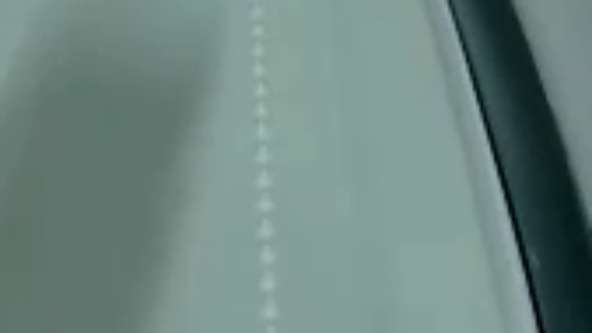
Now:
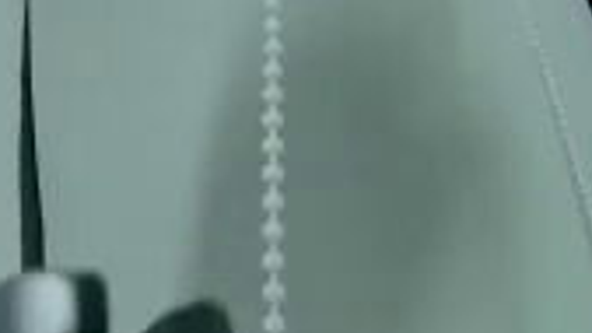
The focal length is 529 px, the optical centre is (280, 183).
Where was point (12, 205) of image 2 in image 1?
out of view
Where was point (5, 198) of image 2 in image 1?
out of view
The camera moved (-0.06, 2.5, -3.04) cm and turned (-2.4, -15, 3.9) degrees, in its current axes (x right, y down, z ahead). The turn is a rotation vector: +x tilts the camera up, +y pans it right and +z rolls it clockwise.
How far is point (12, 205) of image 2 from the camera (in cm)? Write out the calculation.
In image 1: out of view, so can't triangulate
Depth ≈ 73.6 cm
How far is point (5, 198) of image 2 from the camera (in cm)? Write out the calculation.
In image 1: out of view, so can't triangulate
Depth ≈ 73.1 cm
